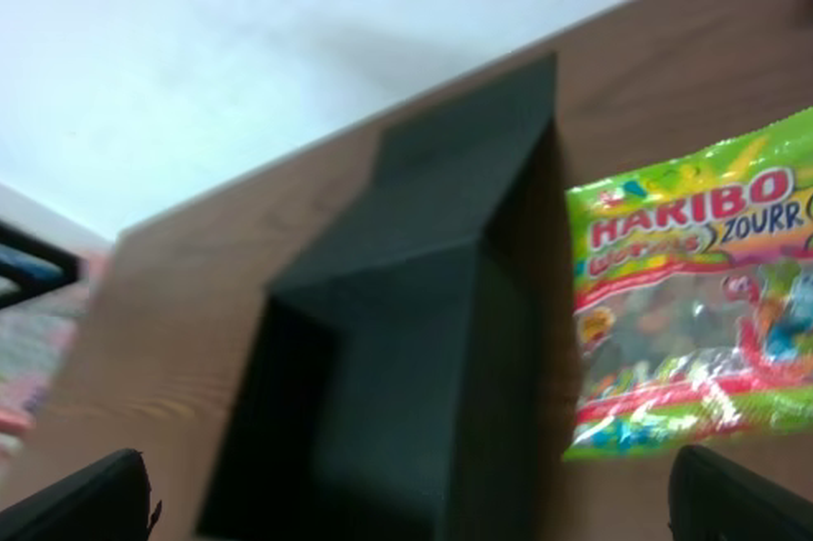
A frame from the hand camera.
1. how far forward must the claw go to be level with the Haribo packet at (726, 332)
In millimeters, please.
About 146 millimeters.
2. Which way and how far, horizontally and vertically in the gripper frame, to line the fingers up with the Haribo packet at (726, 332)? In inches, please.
Shift 5.9 inches right and 1.8 inches down.
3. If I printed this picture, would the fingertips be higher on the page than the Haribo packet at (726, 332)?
No.
